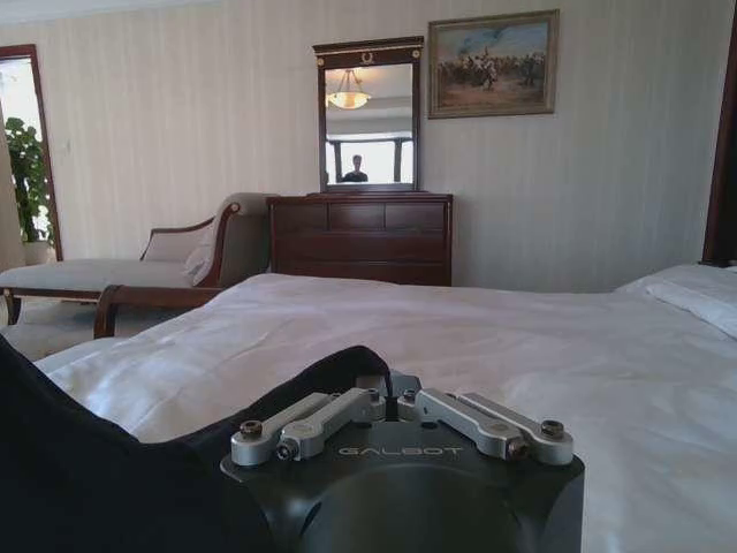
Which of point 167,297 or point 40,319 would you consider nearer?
point 167,297

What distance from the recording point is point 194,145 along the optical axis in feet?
11.160

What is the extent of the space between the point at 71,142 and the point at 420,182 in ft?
9.276

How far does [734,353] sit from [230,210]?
7.945ft

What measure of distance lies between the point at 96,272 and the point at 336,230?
1678mm

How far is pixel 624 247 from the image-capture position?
2.901 metres

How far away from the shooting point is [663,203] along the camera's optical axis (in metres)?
2.812

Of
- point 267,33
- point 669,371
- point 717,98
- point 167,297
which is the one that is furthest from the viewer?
point 267,33

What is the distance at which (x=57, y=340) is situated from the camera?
2783mm

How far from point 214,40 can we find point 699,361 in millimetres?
3538

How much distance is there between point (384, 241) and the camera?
2.728m

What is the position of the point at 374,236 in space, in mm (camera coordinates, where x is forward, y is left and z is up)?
(2733, -74, 256)

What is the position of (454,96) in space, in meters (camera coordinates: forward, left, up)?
(2.949, -0.602, 1.201)

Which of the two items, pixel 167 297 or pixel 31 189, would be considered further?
pixel 31 189

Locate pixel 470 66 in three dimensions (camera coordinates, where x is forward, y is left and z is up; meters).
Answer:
(2.898, -0.697, 1.376)

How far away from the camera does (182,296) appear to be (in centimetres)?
137.6

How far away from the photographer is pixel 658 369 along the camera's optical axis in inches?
23.36

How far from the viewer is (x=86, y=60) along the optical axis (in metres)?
3.461

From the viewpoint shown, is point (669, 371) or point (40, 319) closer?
point (669, 371)

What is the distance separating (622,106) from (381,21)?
1.631 m

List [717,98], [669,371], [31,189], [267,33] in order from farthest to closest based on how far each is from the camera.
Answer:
[31,189]
[267,33]
[717,98]
[669,371]

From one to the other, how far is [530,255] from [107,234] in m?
3.301

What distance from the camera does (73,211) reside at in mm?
3717
